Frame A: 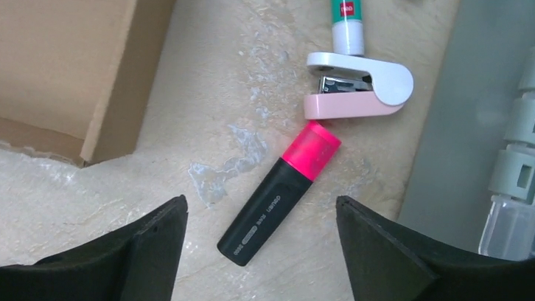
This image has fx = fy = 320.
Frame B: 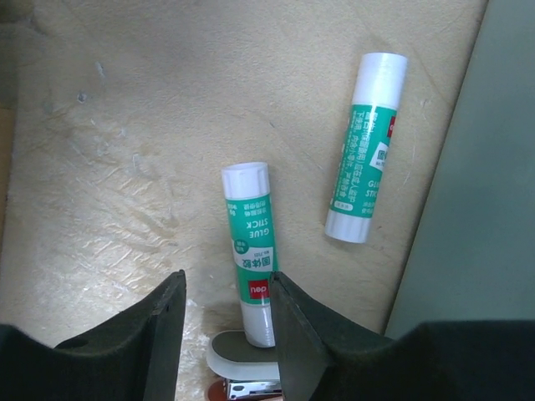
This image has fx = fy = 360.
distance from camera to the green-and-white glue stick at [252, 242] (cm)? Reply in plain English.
I'd estimate 15.2 cm.
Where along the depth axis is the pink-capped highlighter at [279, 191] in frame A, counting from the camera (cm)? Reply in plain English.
I'd say 20.5 cm.
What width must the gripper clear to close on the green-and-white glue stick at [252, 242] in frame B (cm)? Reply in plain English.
That'd be about 1.8 cm.
